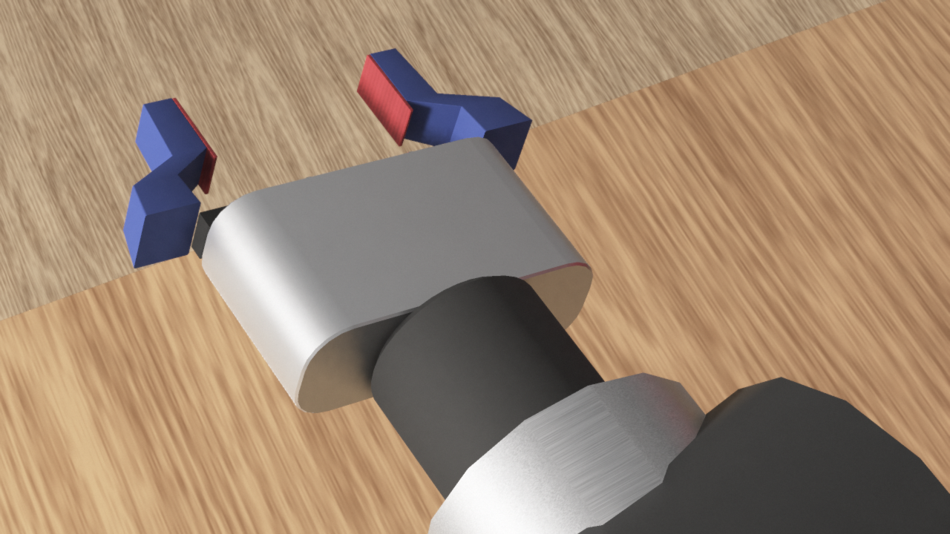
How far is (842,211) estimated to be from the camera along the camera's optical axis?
120.1cm

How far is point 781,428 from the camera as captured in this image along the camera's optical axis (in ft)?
2.055

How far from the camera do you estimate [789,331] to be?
115.6 centimetres

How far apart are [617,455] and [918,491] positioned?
74 mm

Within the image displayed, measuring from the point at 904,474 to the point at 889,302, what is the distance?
558 millimetres

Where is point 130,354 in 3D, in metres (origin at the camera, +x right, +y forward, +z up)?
(-0.159, 1.179, -0.040)

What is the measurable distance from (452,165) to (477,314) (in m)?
0.067

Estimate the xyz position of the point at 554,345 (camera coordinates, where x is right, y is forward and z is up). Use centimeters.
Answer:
(2.1, 67.3, -2.1)

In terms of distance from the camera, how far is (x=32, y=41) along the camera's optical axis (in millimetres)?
2515

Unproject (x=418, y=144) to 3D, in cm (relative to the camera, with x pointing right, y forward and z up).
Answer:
(-5.2, 237.8, 11.4)

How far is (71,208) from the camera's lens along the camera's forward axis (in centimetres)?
236.0

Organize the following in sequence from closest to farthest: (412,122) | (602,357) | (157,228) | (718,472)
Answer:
(718,472) → (157,228) → (412,122) → (602,357)

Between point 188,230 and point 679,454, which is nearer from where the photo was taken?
point 679,454

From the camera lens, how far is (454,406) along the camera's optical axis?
0.664 metres

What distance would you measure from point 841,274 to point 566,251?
484mm

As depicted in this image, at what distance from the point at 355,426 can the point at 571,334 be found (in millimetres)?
109

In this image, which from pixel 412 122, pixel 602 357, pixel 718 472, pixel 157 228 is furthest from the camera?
pixel 602 357

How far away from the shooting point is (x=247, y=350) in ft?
3.853

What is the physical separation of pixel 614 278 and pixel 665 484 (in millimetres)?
563

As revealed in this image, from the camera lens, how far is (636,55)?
2.433m

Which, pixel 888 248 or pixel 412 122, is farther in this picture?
pixel 888 248

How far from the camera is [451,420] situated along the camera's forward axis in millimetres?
664
